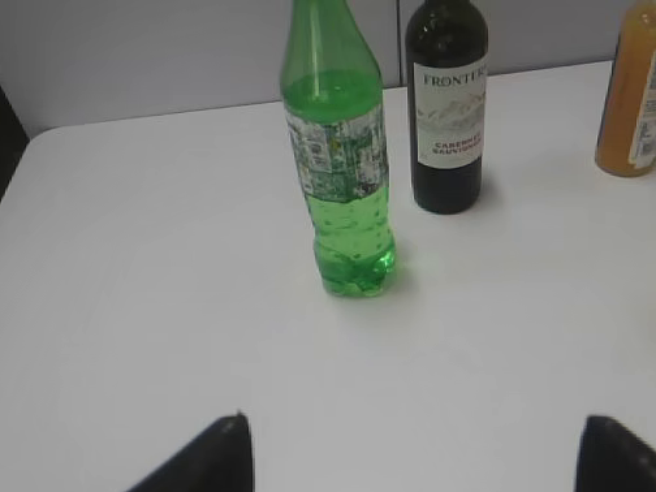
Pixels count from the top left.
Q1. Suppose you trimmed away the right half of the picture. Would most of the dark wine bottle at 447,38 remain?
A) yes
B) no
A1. B

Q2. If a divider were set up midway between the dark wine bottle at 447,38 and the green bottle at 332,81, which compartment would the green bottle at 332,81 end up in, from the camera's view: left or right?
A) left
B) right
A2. A

